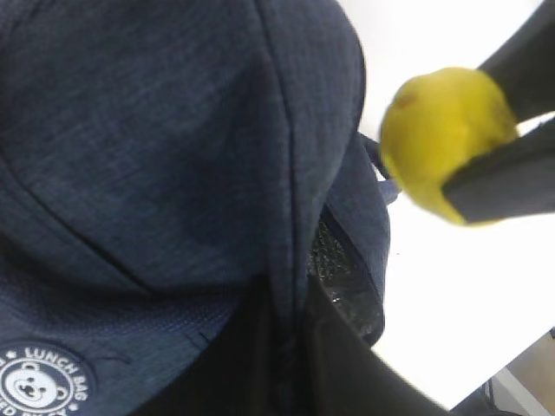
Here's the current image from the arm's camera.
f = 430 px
Q: If I'm looking through this camera, how far away is the surface at <515, 19> (centimeters)? Roughly is fine. Digits only.
A: 34
Q: If I'm looking through this camera, how far away is the surface at <140, 76> (centimeters)? Roughly is fine. Digits only.
A: 10
Q: If I'm looking through this camera, how far away is the surface at <385, 84> (centimeters)? Roughly is fine. Digits only.
A: 33
Q: If I'm looking through this camera, how far away is the surface at <71, 113> (centimeters)? Roughly is fine. Digits only.
A: 10
Q: If I'm looking through this camera, how far away is the surface at <393, 377> (centimeters)? Roughly is fine. Digits only.
A: 7
Q: If I'm looking through this camera, how far away is the surface at <62, 161> (centimeters)? Roughly is fine. Digits only.
A: 11
Q: How far is the surface at <328, 321> from where the picture was taken (centimeters)? Roughly is fine. Digits only.
A: 9
Q: What distance separates the surface at <515, 19> from the surface at <385, 84> (centimeters)? Roughly is fine. Digits only.
A: 12
